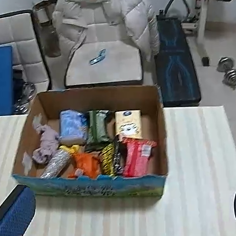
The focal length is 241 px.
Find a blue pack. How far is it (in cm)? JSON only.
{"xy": [72, 123], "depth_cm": 60.8}
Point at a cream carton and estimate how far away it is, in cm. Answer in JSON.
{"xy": [129, 124], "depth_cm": 58.6}
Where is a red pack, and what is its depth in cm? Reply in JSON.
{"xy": [139, 157], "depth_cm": 52.9}
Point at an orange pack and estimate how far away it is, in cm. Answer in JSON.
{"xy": [86, 164], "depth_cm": 52.8}
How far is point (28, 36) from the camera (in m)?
1.045
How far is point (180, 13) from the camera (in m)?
2.006
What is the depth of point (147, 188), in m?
0.481
